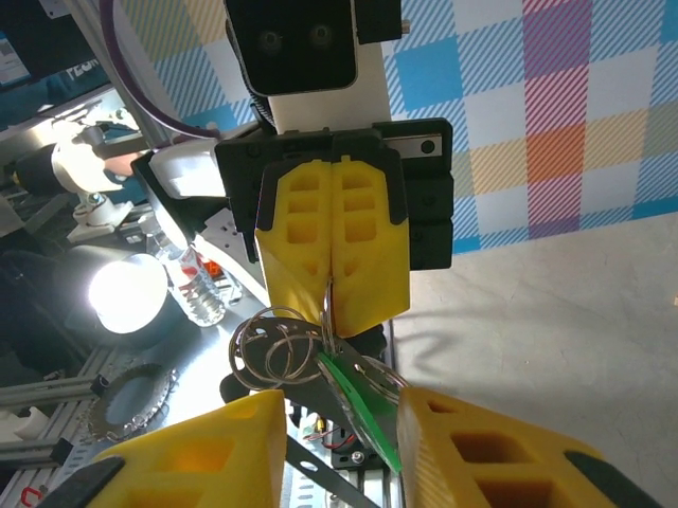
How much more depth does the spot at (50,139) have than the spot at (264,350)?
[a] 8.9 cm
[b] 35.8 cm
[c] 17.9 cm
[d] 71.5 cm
d
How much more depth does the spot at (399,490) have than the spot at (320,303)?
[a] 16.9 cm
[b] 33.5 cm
b
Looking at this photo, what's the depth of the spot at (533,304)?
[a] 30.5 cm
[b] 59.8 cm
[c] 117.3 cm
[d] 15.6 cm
b
